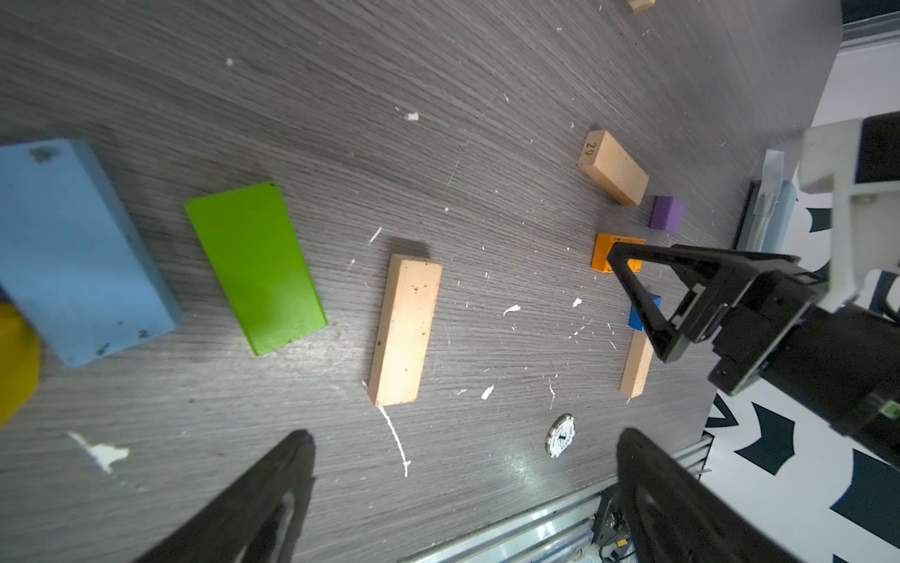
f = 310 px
Operator: Excluding the object nearer the right edge of the view, which one remains, the plain tan block located at <414, 274> or the purple cube located at <670, 206>?
Robot: the plain tan block
Operator: Which direction, left or right in the image, do you nudge the green brick located at <242, 224> to move it farther from the purple cube located at <670, 206>?
Robot: left
Operator: Which way would a fan aimed from the plain tan block located at <414, 274> at the green brick located at <242, 224> push the air, left or right as seen by the camera?
Robot: left
